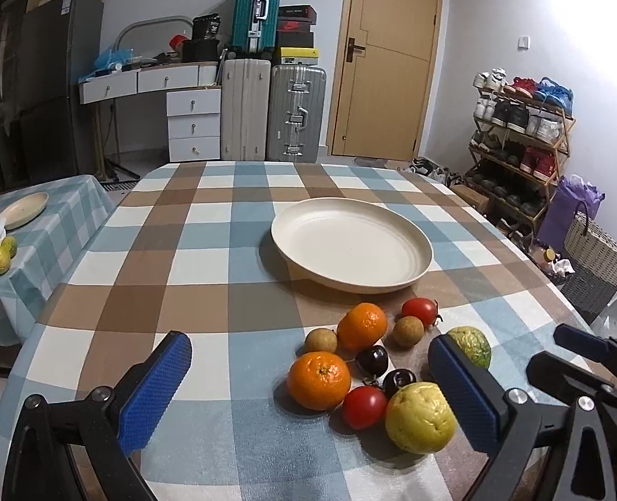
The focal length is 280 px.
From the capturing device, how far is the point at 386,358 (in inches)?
8.03

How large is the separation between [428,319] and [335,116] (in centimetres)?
243.1

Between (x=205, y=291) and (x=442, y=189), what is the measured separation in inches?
23.19

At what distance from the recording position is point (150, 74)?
1.311 meters

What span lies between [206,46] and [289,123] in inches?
30.77

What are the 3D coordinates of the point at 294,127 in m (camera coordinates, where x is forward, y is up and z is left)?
(1.750, 0.811, 0.093)

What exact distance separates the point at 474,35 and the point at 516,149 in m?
1.269

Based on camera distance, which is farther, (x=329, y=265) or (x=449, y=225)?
(x=449, y=225)

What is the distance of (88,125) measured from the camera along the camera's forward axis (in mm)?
1454

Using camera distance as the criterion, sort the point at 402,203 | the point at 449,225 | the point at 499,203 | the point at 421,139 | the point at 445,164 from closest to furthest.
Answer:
the point at 449,225 → the point at 402,203 → the point at 499,203 → the point at 445,164 → the point at 421,139

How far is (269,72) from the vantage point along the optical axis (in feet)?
4.960

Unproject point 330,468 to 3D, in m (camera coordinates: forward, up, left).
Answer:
(0.144, -0.141, -0.014)

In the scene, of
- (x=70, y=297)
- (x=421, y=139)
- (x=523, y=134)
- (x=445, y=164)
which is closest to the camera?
(x=70, y=297)

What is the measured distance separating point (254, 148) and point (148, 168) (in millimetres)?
854

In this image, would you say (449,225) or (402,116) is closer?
(449,225)

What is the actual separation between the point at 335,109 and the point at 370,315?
2.443 metres

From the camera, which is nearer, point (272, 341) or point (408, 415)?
point (408, 415)

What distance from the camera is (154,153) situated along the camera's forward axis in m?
2.004

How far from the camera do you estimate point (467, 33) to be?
1697 millimetres

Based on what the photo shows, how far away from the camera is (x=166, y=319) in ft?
0.761

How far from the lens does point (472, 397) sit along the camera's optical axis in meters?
0.069

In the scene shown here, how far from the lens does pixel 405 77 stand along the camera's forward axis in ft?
7.225

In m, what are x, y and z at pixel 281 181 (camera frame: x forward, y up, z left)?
(0.533, 0.132, 0.052)
